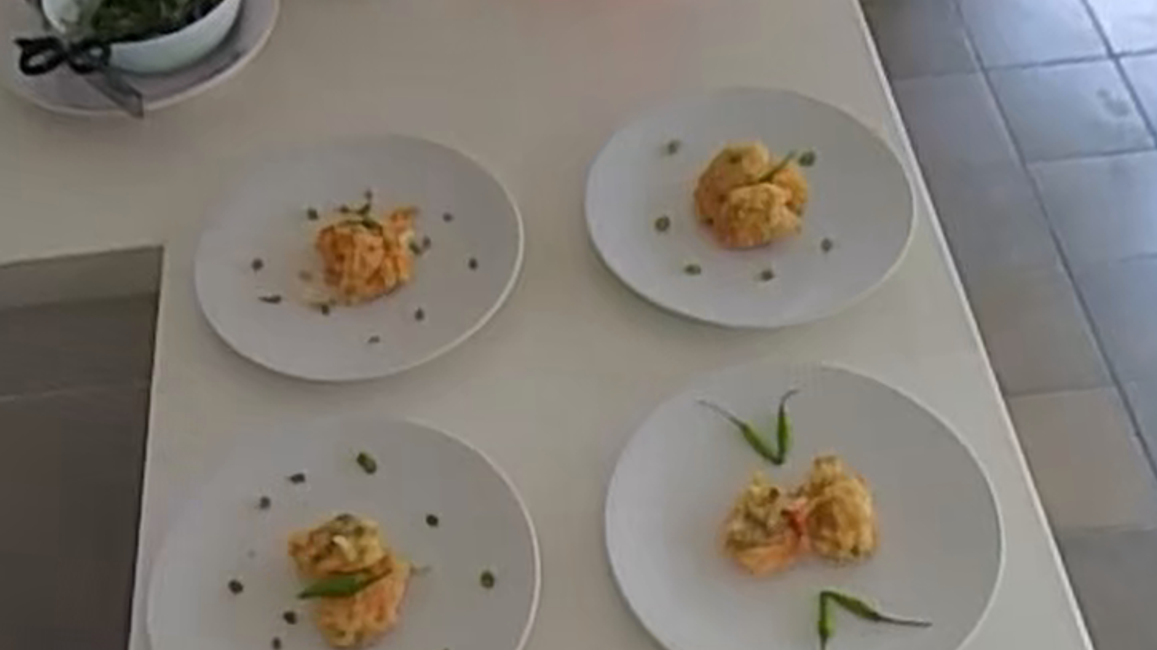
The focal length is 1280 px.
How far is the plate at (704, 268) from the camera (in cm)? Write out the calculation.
Opposite edges: (583, 208), (917, 208)
Real size ≈ 21.7 cm
Size in the image = 917 - 583 = 334 px
Depth = focal length * real size / size in the image = 1280 * 21.7 / 334 = 83.2 cm
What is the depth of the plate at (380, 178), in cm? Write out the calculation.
Opposite edges: (195, 258), (524, 258)
Real size ≈ 21.3 cm
Size in the image = 524 - 195 = 329 px
Depth = focal length * real size / size in the image = 1280 * 21.3 / 329 = 82.9 cm
